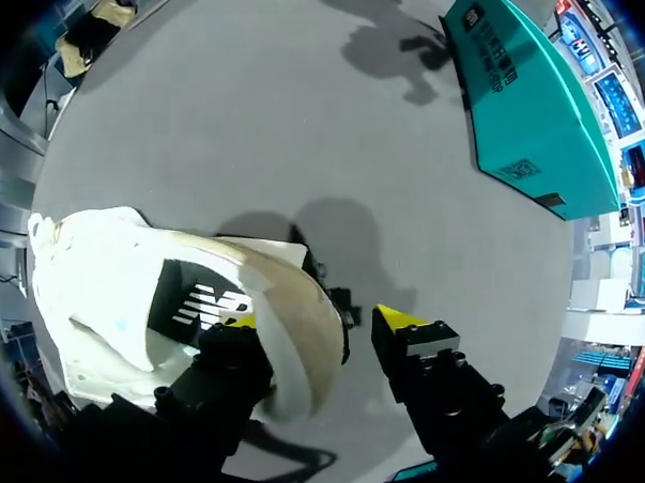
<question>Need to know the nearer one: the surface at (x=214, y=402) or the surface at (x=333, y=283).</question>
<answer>The surface at (x=214, y=402)</answer>
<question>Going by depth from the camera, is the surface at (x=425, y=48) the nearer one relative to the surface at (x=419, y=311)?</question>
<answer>No</answer>
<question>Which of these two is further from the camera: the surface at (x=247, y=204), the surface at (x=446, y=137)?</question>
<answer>The surface at (x=446, y=137)</answer>
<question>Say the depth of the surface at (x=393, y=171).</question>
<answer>18.5 cm</answer>
